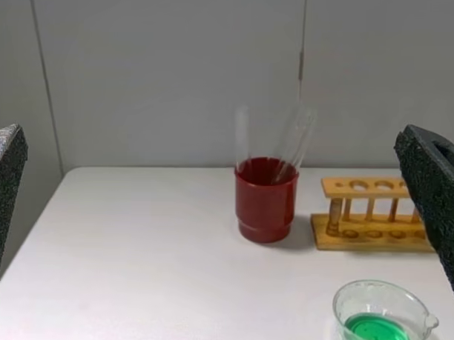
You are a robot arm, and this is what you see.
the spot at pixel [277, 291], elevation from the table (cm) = 0
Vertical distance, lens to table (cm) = 39
